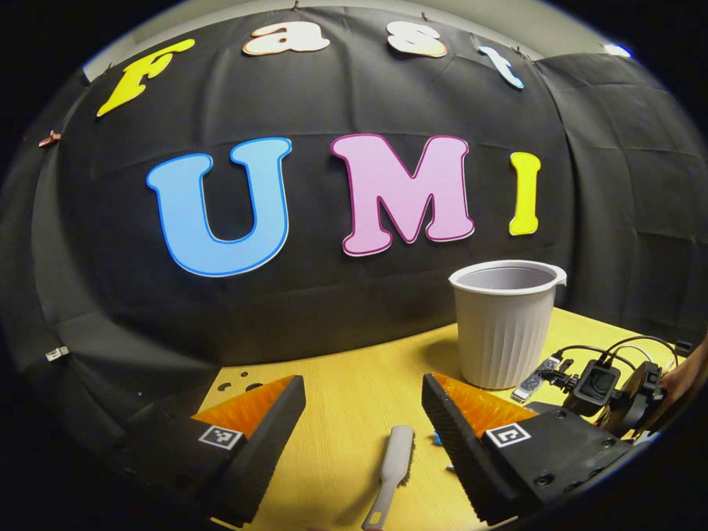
The estimated depth of the yellow wood-grain desktop at (x=339, y=416) from the camera is 41.7 cm.
From where the picture was taken, the white ribbed plastic garbage bin at (x=507, y=323) is about 35.0 cm away.
The spot at pixel (x=338, y=235) and the spot at pixel (x=545, y=306) differ in depth, and the closer of them is the spot at pixel (x=545, y=306).
Along the camera's viewing axis, the spot at pixel (x=496, y=405) is 8.4 cm out.
